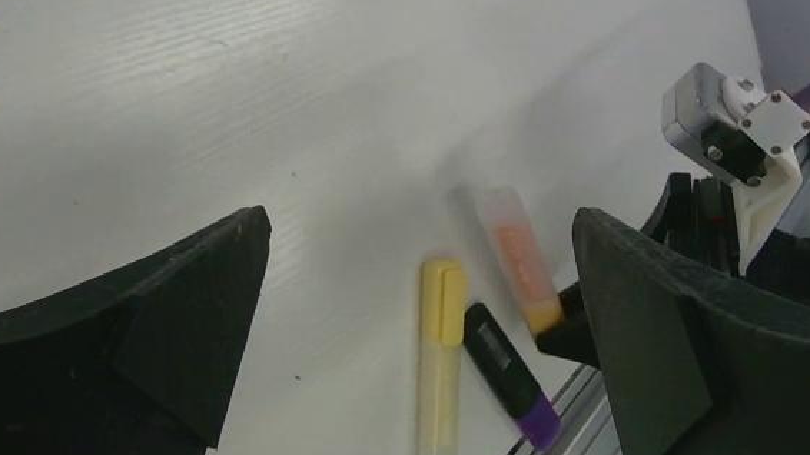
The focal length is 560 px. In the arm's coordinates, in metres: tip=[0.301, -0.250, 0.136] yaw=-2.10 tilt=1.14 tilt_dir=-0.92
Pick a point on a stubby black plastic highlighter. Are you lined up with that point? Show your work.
Stubby black plastic highlighter: pixel (490, 348)
Going straight down, the gripper lands at: (247, 217)
Error right in the image ≈ 0.142 m
Error up in the image ≈ -0.076 m
Image right, in the arm's axes = (cos(yaw), sin(yaw)) = (cos(-2.10), sin(-2.10)) = (-0.505, -0.863)
Image up, in the arm's axes = (-sin(yaw), cos(yaw)) = (0.863, -0.505)
Move = error right × image right + error up × image up = 0.142 × (-0.505, -0.863) + (-0.076) × (0.863, -0.505) = (-0.137, -0.084) m
Target = tip + move = (0.301, -0.250) + (-0.137, -0.084) = (0.164, -0.334) m
Length of the move = √((-0.137)² + (-0.084)²) = 0.161 m
Lined up (within 0.02 m)? 0.161 ≥ 0.02, so no
